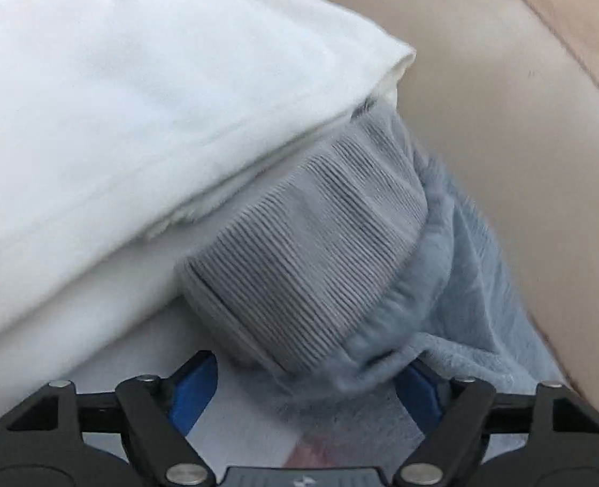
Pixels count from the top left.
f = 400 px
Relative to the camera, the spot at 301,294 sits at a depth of 5.0 inches.
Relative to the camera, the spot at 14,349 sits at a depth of 3.8 inches.
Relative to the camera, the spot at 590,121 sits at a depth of 11.9 inches.
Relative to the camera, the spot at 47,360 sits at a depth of 4.2 inches.
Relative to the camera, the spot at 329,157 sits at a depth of 5.7 inches.
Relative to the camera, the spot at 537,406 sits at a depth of 3.1 inches.
